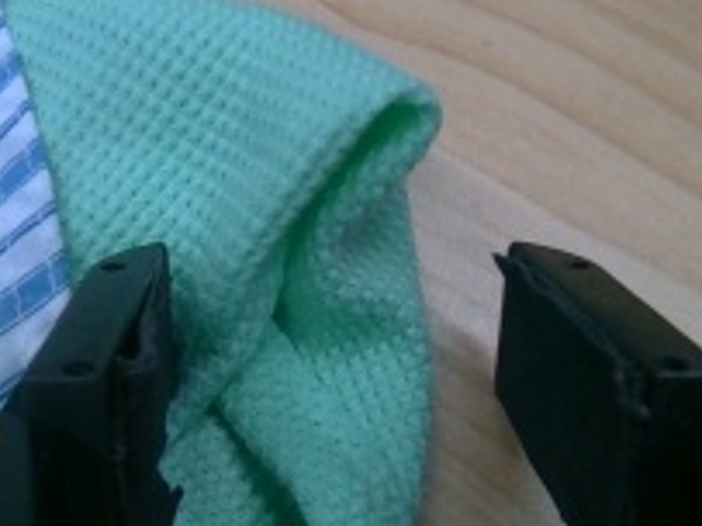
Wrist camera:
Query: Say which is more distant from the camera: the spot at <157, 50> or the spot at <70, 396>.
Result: The spot at <157, 50>.
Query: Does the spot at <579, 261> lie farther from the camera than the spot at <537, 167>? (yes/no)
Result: No.
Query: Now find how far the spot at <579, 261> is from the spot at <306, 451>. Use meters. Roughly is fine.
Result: Approx. 0.04 m.
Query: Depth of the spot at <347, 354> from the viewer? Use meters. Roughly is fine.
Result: Approx. 0.09 m.
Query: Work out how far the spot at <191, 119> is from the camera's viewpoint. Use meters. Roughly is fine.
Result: Approx. 0.09 m.
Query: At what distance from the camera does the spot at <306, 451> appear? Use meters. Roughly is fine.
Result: Approx. 0.08 m.
